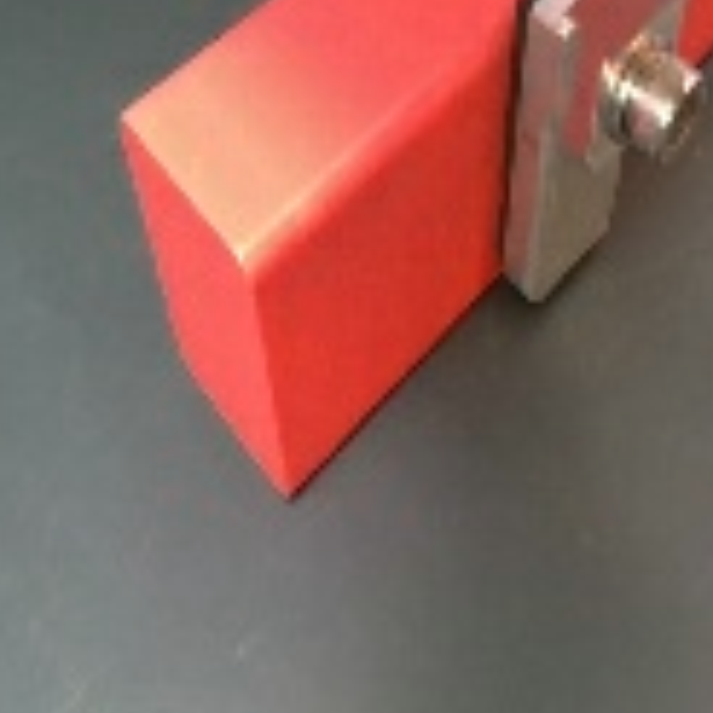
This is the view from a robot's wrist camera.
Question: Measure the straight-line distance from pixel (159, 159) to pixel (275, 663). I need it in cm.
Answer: 5.1 cm

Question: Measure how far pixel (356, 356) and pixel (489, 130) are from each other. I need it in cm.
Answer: 3.1 cm

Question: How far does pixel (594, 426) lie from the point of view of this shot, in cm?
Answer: 13.3 cm

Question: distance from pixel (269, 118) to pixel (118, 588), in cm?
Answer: 5.2 cm

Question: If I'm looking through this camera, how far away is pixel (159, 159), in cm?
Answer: 11.5 cm

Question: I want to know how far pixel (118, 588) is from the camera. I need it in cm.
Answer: 12.6 cm

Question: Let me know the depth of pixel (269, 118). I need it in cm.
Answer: 11.7 cm

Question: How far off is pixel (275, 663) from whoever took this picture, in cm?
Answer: 12.1 cm

